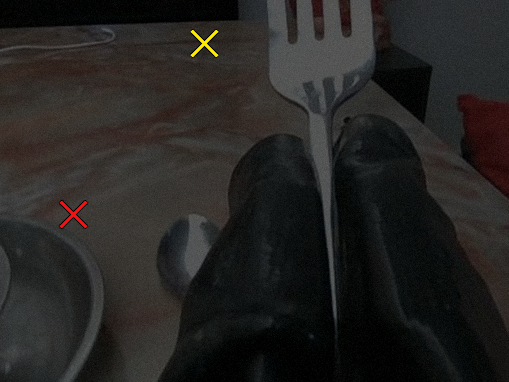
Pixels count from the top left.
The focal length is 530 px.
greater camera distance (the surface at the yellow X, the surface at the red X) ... the surface at the yellow X
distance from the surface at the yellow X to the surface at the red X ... 19.2 inches
